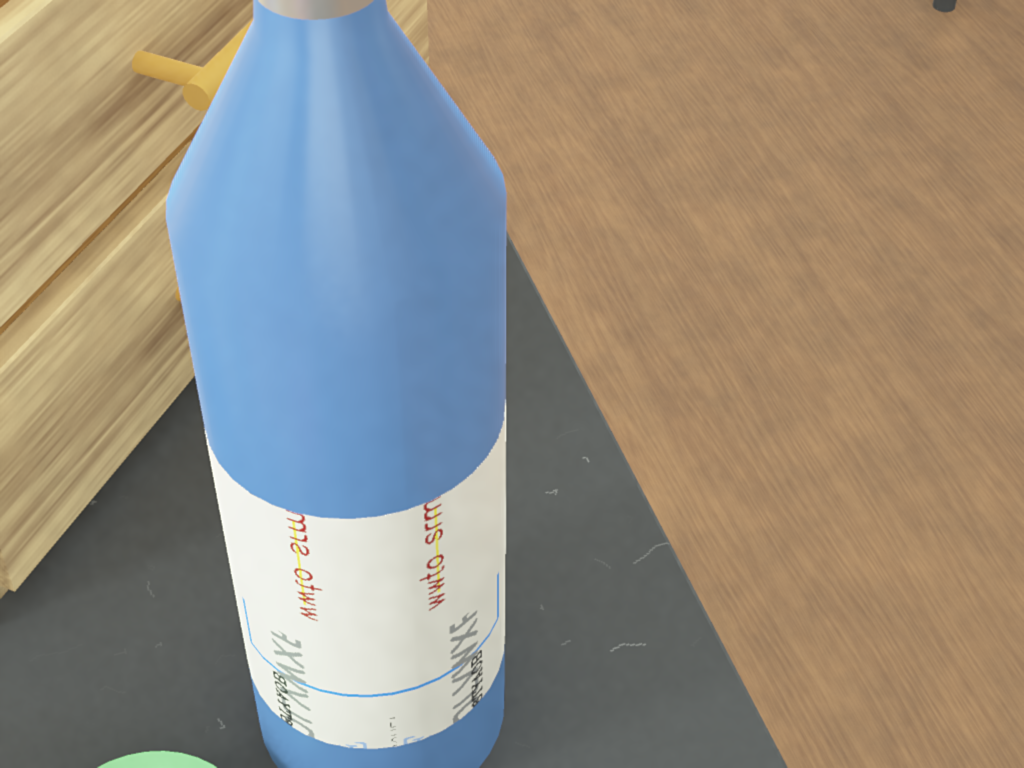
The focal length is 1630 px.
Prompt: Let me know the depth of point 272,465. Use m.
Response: ~0.44 m

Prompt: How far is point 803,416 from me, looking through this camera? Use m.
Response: ~1.53 m

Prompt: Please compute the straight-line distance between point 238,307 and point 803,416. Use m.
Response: ~1.18 m

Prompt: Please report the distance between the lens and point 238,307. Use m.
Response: ~0.40 m

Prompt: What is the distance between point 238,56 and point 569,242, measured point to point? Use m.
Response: ~1.33 m

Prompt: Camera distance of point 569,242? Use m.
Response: ~1.71 m

